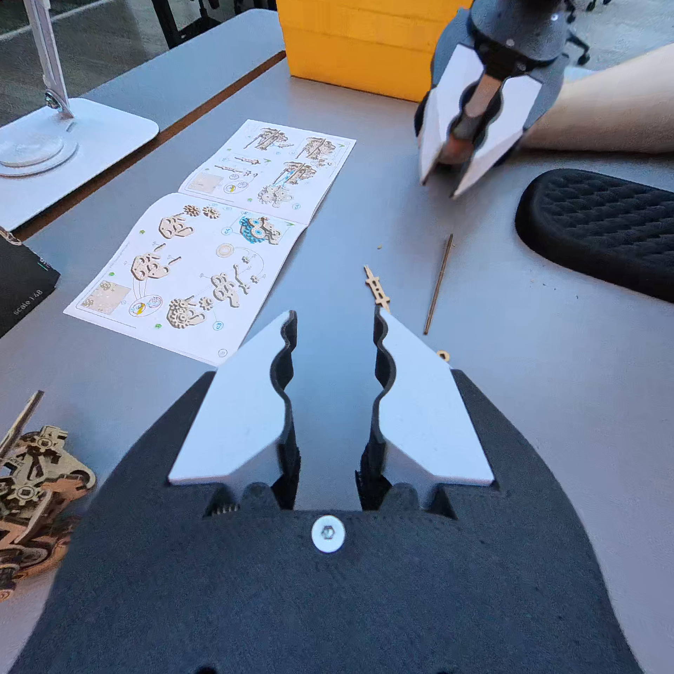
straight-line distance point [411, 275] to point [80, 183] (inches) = 13.3
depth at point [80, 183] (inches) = 11.2
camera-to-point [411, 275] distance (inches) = 9.4
